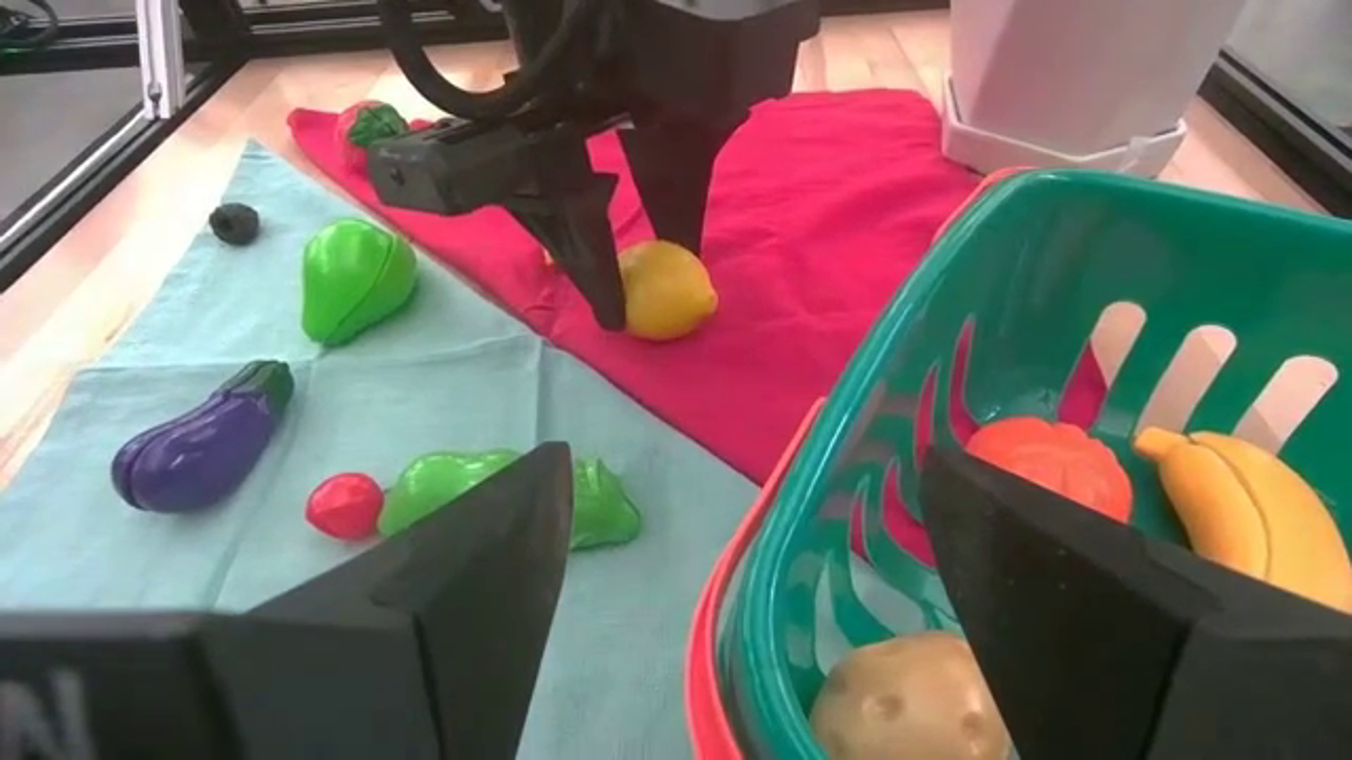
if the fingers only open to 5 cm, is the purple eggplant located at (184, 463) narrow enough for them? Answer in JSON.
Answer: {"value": true}
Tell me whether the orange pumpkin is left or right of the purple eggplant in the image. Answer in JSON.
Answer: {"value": "right"}
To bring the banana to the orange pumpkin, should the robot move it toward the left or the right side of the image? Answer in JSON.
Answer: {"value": "left"}
